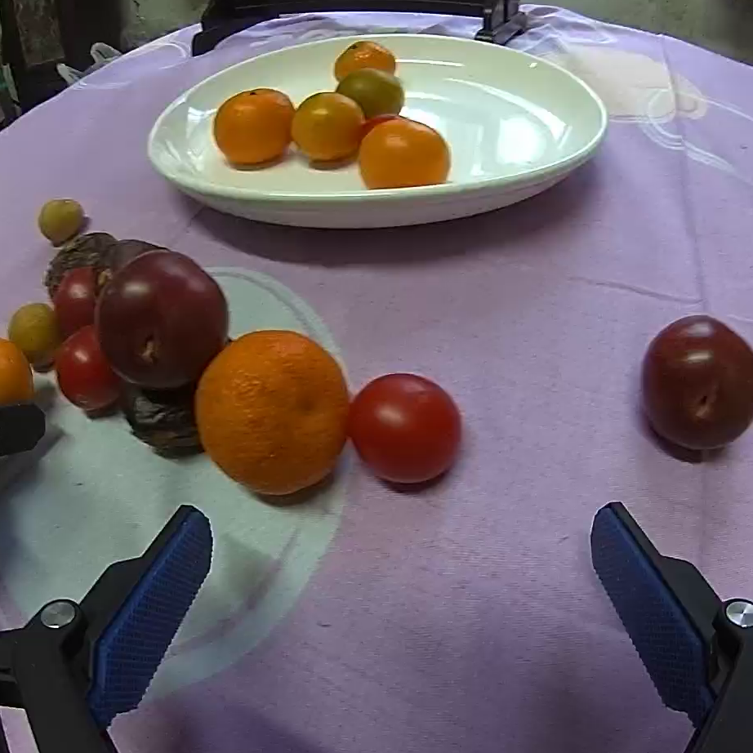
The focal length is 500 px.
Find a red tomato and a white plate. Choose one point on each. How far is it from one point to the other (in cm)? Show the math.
Red tomato: at (402, 425), depth ~ 12.7 cm
White plate: at (520, 122), depth ~ 27.4 cm
Gap in the image plane ~ 18.0 cm
Depth gap = 27.4 - 12.7 = 14.7 cm
Distance = sqrt(gap in the image plane**2 + depth gap**2) = sqrt(18.0**2 + 14.7**2) = 23.2 cm
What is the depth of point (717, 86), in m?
0.335
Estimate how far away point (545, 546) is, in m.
0.128
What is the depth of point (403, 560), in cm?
12.8
